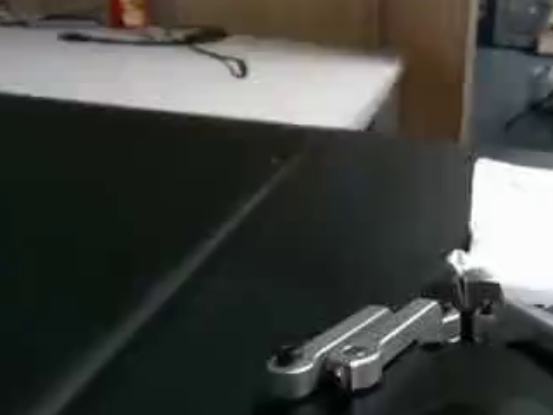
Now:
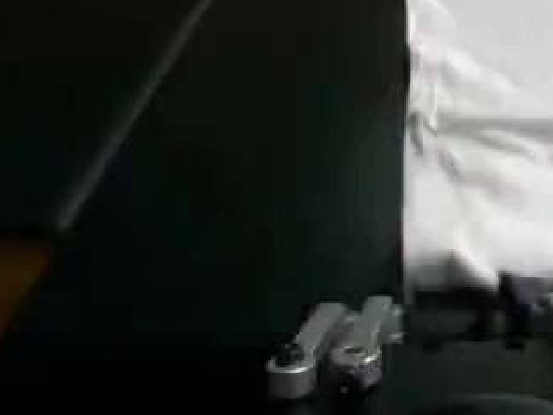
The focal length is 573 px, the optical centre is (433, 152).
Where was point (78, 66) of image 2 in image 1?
[28, 296]
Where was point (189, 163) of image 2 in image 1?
out of view
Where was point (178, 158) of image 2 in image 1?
out of view
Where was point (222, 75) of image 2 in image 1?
[203, 345]
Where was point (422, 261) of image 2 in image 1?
out of view
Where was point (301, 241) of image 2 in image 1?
out of view
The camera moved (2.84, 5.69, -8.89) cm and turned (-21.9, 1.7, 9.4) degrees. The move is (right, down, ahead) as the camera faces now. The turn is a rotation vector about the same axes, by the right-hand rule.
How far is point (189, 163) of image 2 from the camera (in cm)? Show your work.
In image 1: out of view, so can't triangulate
Depth by eye ≈ 33.3 cm
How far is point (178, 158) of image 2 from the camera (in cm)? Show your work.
In image 1: out of view, so can't triangulate
Depth by eye ≈ 33.7 cm
